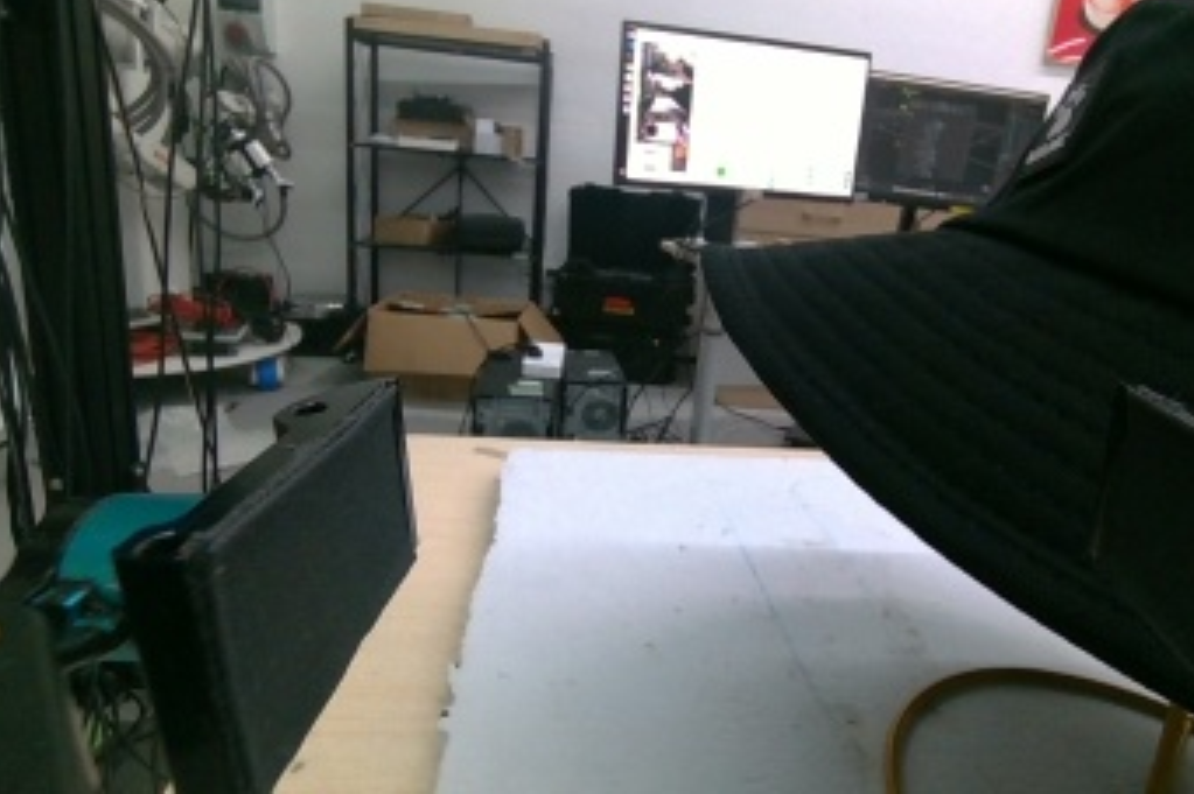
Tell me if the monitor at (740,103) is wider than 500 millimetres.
No
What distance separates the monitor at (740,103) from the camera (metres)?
~1.816 metres
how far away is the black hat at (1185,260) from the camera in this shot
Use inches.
~5.9 inches
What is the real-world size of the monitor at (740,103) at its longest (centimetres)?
~59.8 centimetres
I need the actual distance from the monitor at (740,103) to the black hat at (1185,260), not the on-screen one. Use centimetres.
~178.0 centimetres
